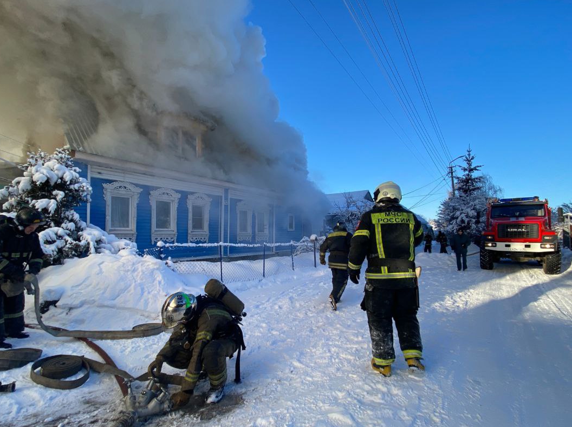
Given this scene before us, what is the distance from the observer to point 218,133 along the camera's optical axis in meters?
17.8

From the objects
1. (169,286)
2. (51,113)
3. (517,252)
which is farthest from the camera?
(51,113)

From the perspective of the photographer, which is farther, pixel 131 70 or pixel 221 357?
pixel 131 70

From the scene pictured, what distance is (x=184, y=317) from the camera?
281 cm

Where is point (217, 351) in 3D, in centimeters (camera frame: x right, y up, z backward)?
(-57, -117, -270)

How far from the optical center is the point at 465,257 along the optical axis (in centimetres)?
1110

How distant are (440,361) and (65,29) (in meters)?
17.5

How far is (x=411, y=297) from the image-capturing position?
10.2ft

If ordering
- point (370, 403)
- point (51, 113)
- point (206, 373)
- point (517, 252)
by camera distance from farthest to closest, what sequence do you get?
1. point (51, 113)
2. point (517, 252)
3. point (206, 373)
4. point (370, 403)

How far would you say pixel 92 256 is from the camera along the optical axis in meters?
6.18

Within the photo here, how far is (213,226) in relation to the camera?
14.2m

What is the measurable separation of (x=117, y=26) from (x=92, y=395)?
15.4m

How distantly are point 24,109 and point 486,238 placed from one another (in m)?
18.7

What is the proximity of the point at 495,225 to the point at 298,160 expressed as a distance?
1189cm

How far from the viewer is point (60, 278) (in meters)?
5.71

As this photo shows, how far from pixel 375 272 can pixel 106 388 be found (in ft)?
8.97

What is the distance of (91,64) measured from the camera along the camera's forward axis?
14.6m

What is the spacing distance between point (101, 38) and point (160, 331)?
1464 cm

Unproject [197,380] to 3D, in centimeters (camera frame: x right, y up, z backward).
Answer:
(-72, -137, -263)

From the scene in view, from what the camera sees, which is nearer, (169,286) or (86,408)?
(86,408)

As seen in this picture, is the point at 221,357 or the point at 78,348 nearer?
the point at 221,357

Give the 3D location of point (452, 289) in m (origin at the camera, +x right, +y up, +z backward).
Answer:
(3.92, -1.81, -7.47)

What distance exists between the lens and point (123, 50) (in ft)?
47.4
